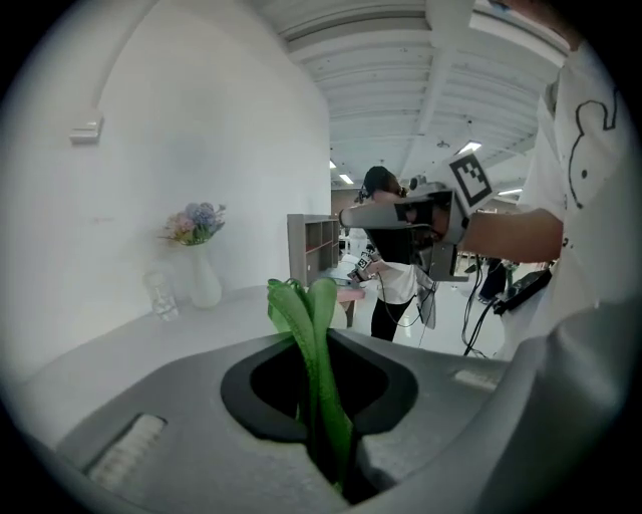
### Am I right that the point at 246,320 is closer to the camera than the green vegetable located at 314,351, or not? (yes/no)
No

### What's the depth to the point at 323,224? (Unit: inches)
Its depth is about 59 in.

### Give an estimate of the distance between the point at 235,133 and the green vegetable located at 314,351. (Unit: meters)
Estimated: 0.87 m.

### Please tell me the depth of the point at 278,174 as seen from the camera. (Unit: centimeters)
Estimated at 89 cm.

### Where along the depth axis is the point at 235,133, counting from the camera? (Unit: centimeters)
About 55 cm from the camera.

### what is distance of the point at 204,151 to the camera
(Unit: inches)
17 in, roughly.

